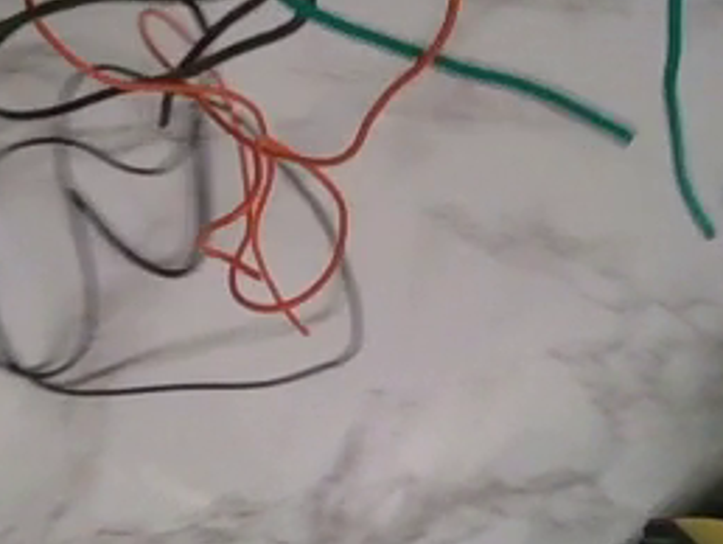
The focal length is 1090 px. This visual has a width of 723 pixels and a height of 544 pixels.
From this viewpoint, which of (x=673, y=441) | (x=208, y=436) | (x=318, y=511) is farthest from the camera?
(x=673, y=441)

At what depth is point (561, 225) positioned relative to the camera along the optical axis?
0.465 m

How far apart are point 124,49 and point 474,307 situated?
6.60 inches

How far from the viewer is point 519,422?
432 mm

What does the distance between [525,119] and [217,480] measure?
0.683 ft

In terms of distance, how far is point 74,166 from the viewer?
1.055 feet

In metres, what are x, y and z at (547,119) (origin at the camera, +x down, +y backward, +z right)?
(-0.065, -0.469, 0.078)

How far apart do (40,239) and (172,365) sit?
0.057 meters

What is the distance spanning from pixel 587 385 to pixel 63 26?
0.258 meters

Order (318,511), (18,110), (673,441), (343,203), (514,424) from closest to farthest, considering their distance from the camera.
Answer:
(18,110) → (318,511) → (343,203) → (514,424) → (673,441)

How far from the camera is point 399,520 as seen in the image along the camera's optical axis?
386 millimetres

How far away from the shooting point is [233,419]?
34.7 centimetres

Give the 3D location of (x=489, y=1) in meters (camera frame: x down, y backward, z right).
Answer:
(-0.112, -0.456, 0.052)

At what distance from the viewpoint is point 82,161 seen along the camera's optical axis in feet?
1.061

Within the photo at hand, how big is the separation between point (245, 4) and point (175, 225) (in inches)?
3.32

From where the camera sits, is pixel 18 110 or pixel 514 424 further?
pixel 514 424

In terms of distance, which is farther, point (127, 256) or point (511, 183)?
point (511, 183)

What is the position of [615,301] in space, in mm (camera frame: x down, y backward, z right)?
(12, -480, 107)

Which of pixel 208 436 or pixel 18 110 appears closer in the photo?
pixel 18 110

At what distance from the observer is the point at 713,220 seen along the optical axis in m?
0.539

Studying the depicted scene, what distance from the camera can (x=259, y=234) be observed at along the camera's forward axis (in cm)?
36.2

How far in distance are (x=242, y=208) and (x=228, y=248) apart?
1.4 cm

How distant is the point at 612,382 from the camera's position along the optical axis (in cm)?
47.2
